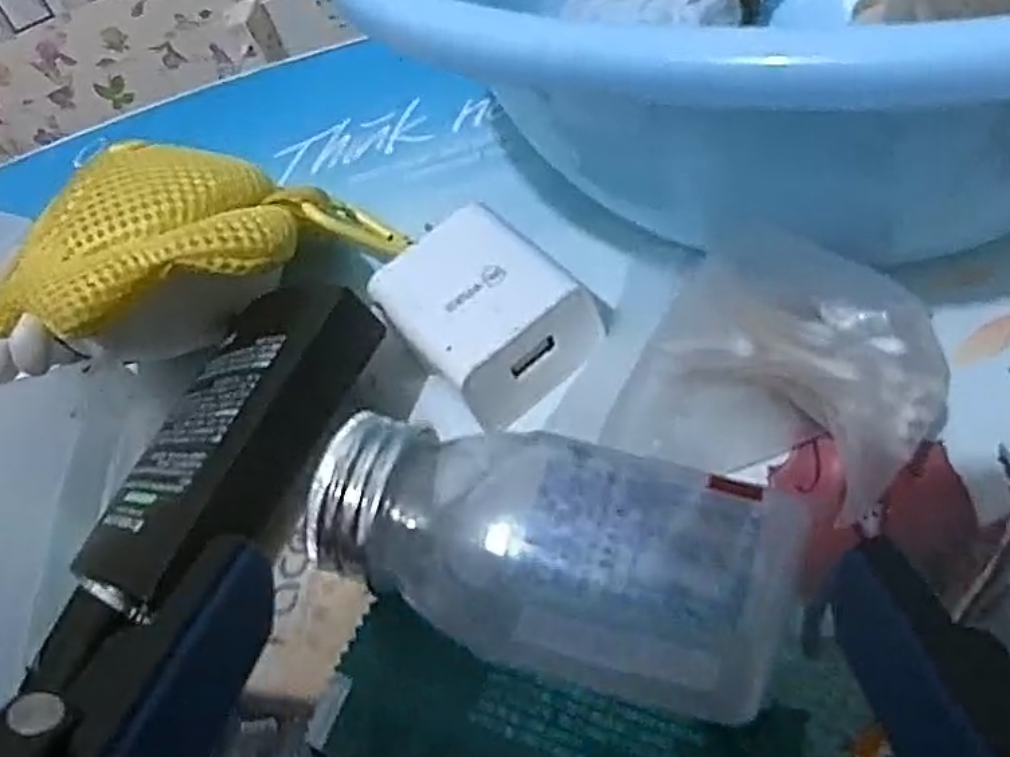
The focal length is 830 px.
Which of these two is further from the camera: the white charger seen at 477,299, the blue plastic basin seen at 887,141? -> the white charger
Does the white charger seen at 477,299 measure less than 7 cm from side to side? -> yes
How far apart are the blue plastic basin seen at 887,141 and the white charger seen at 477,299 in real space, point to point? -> 0.097 m
